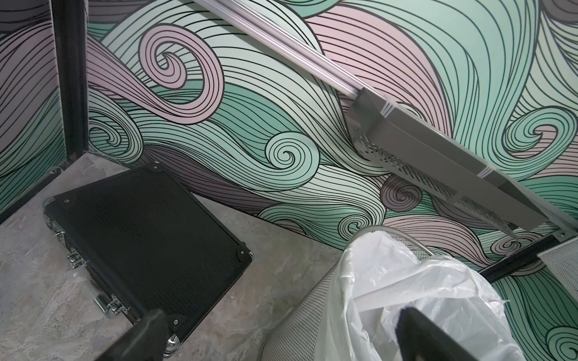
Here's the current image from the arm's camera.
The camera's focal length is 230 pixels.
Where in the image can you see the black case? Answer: (147, 237)
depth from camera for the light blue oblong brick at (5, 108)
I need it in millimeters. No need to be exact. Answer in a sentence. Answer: I can't find the light blue oblong brick in this picture.
